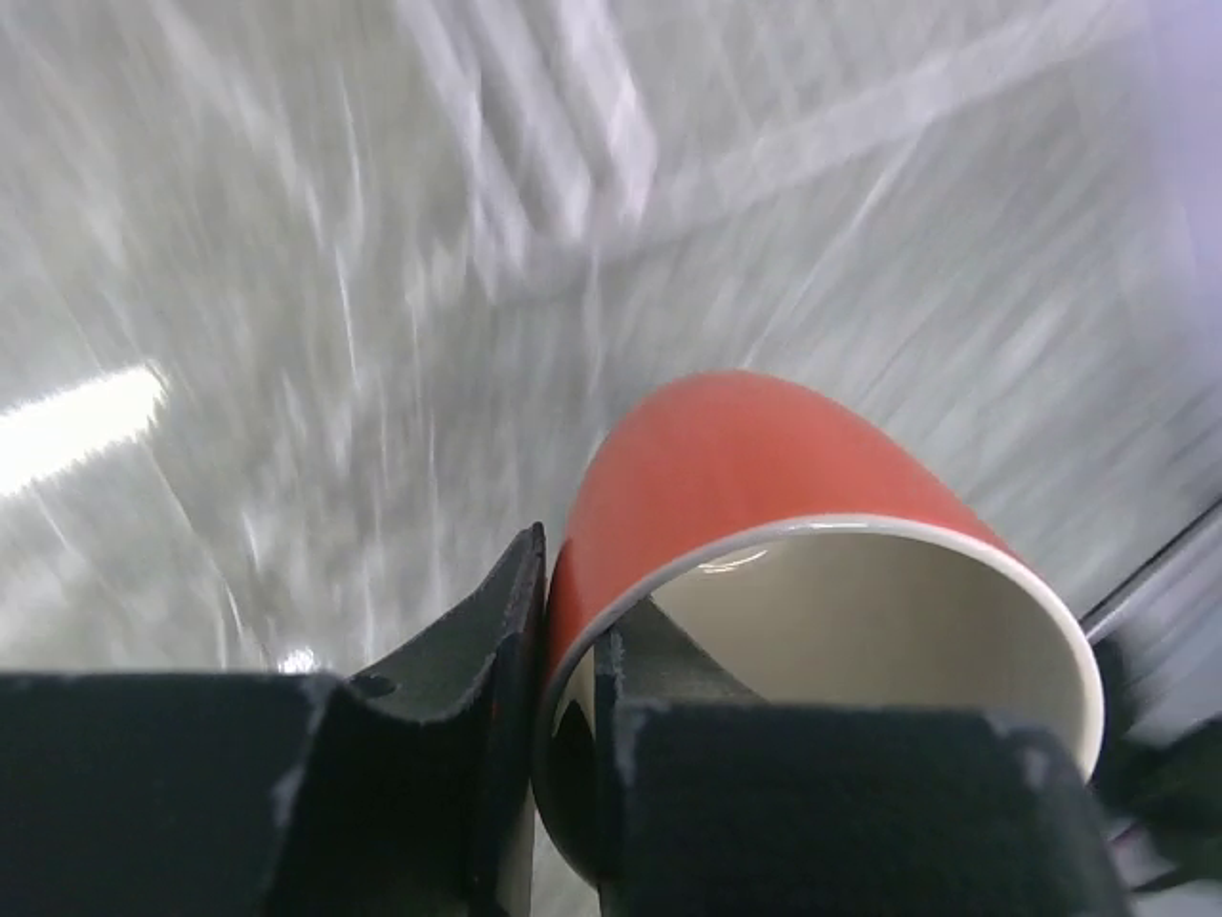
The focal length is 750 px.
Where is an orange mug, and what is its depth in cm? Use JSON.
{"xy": [821, 564], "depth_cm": 17.0}
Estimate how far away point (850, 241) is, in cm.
40.6
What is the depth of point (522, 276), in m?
0.328
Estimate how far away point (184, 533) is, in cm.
27.6
